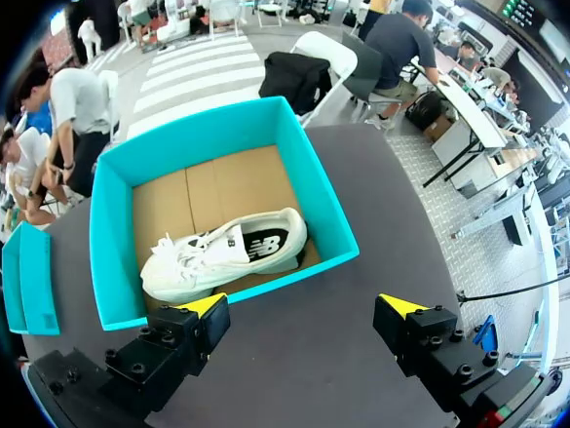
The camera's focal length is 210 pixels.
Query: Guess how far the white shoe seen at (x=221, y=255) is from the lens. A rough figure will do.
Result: It's roughly 26 cm from the lens.
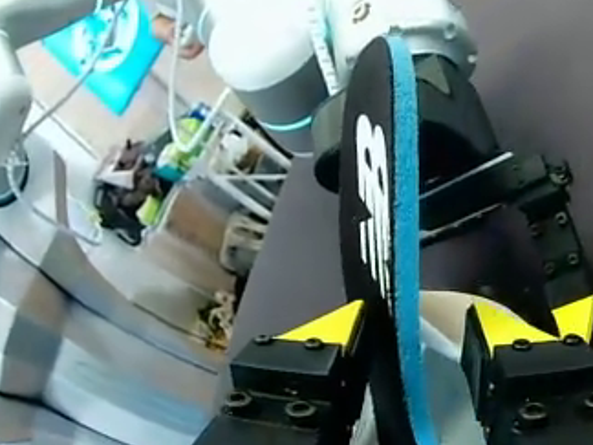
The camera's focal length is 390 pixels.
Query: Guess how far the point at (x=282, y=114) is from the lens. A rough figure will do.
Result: It's roughly 33 cm from the lens.
